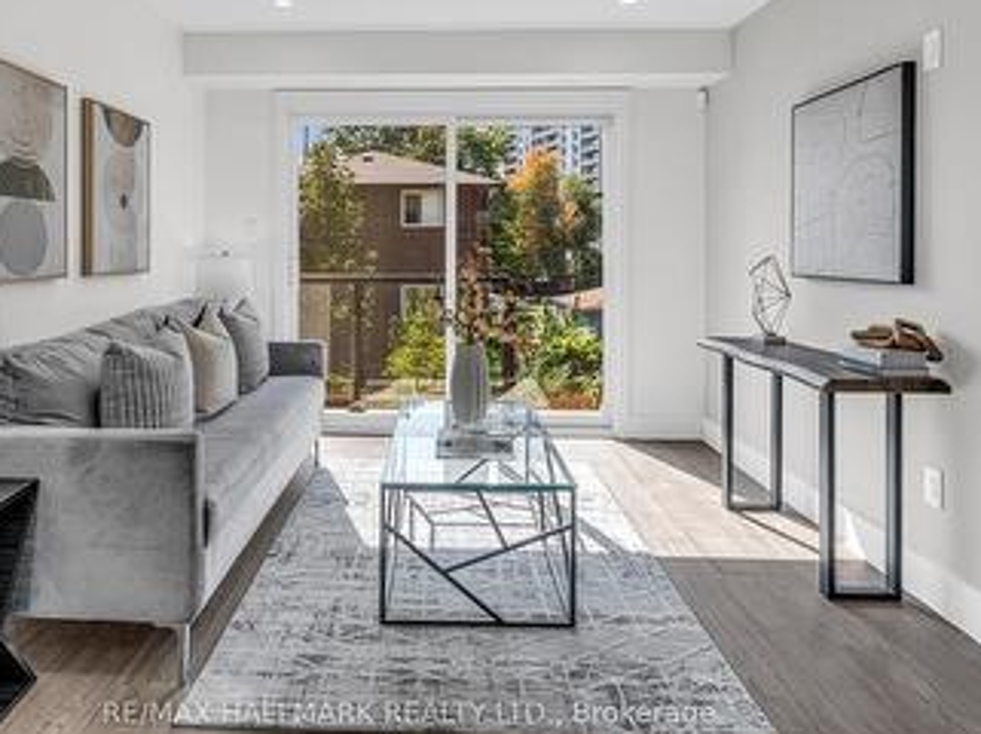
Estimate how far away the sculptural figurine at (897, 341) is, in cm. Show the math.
Opposite edges: (850, 331), (942, 350)
Real span ≈ 32.6 cm
Apparent span = √((942 − 850)² + (350 − 331)²) = 94 px
Focal length ≈ 840 px
Distance from the camera = focal length × real span / apparent span = 840 × 32.6 / 94 = 291.3 cm
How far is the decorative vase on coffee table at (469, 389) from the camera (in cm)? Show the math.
Opposite edges: (466, 339), (466, 429)
Real span ≈ 36.3 cm
Apparent span = 429 − 339 = 90 px
Distance from the camera = focal length × real span / apparent span = 840 × 36.3 / 90 = 338.8 cm
